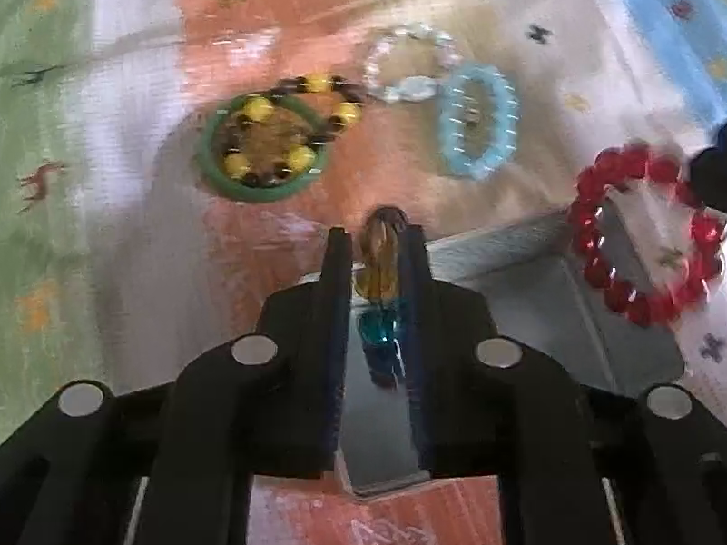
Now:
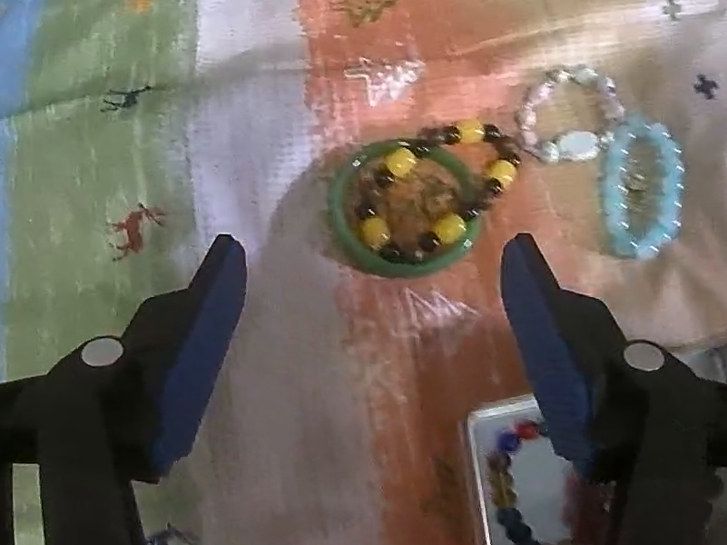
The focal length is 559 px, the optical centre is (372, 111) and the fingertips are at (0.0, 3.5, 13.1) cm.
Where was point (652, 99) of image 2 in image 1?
[486, 47]
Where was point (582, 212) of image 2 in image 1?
[420, 141]
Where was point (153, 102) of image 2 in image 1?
[55, 76]
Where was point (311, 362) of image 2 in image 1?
[184, 275]
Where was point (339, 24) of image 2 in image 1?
[210, 6]
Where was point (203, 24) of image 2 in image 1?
[98, 15]
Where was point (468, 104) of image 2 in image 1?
[318, 60]
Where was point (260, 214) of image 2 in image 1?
[143, 160]
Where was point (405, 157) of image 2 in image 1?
[262, 104]
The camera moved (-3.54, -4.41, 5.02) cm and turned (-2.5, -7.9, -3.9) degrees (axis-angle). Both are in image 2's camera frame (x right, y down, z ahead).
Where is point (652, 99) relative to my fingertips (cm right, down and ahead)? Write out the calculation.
Match in image 1: (486, 47)
Lens distortion: too large to triangulate
Depth by eye ≈ 29.5 cm
Right of the camera ≈ 16.2 cm
Down from the camera ≈ -0.7 cm
From the fingertips = (right, down, depth) − fingertips = (16.2, -0.7, 29.5) − (0.0, 3.5, 13.1) = (16.2, -4.2, 16.4) cm
If I closed now, would that point be between the fingertips? no
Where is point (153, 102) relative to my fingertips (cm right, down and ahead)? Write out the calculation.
Match in image 1: (55, 76)
Lens distortion: too large to triangulate
Depth by eye ≈ 29.5 cm
Right of the camera ≈ -12.2 cm
Down from the camera ≈ -0.5 cm
From the fingertips = (right, down, depth) − fingertips = (-12.2, -0.5, 29.5) − (0.0, 3.5, 13.1) = (-12.2, -4.0, 16.4) cm
If I closed now, would that point be between the fingertips? no
